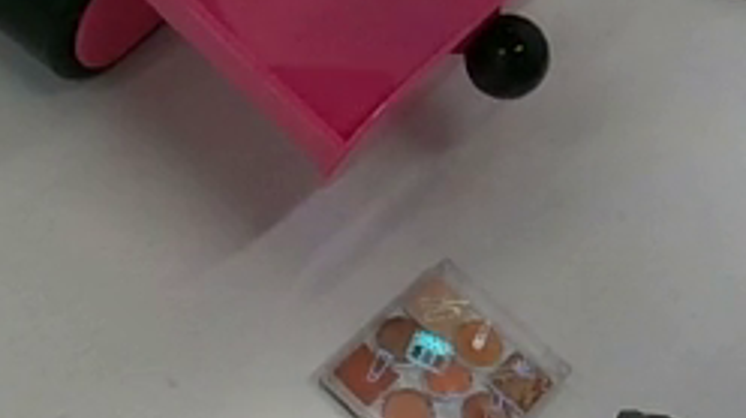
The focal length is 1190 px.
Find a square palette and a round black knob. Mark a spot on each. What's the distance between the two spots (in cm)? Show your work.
Square palette: at (440, 377), depth ≈ 43.6 cm
Round black knob: at (506, 61), depth ≈ 41.8 cm
Offset in the image plane ≈ 11.5 cm
Depth offset = 43.6 - 41.8 = 1.8 cm
Straight-line distance = √(offset in the image plane² + depth offset²) = √(11.5² + 1.8²) = 11.6 cm
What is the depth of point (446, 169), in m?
0.484
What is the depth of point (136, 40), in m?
0.473
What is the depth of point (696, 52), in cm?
53.5
